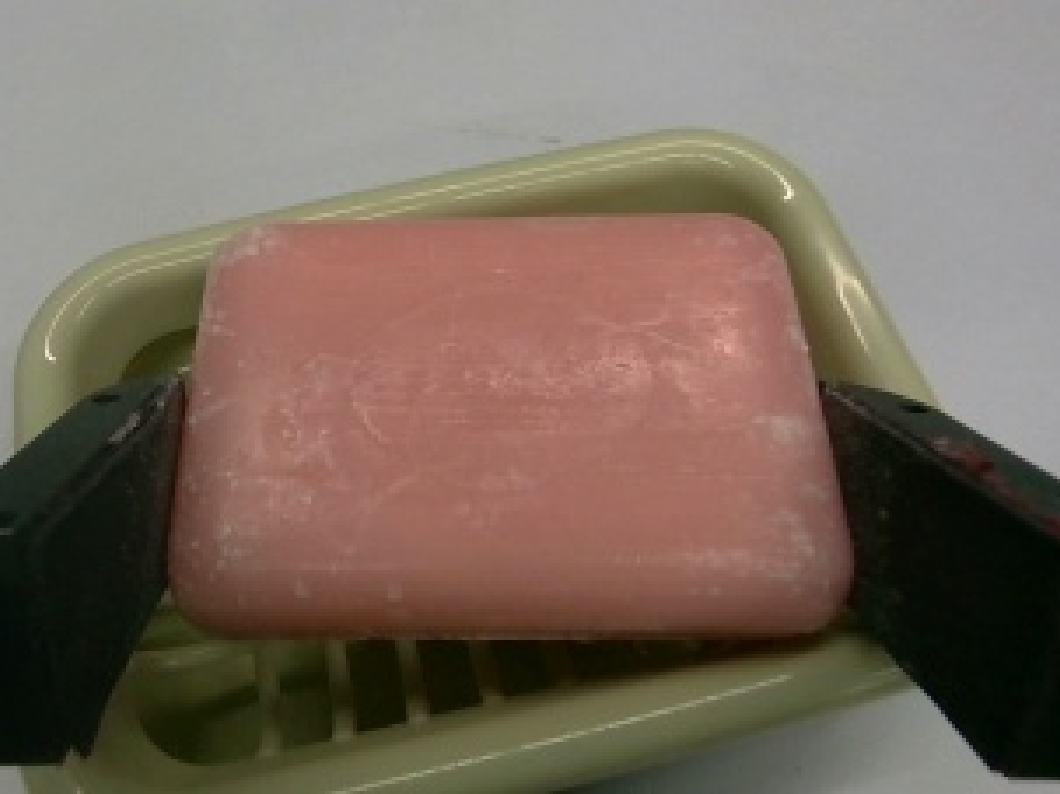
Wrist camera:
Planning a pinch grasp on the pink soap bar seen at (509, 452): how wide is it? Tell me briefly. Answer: About 46 mm.
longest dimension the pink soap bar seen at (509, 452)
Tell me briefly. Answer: Looks like 69 mm.
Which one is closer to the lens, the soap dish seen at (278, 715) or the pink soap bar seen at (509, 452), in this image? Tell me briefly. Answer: Should be the pink soap bar.
